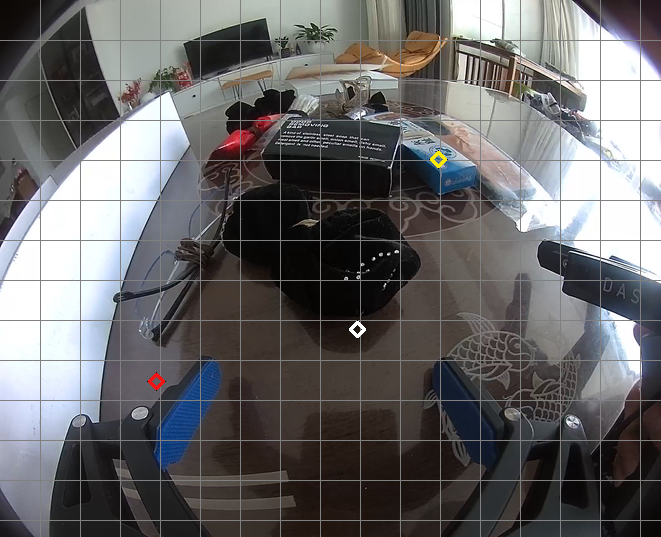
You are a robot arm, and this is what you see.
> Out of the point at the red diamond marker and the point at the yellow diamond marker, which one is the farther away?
point at the yellow diamond marker
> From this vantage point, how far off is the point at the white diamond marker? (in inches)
5.1
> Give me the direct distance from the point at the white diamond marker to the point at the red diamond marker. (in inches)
4.8
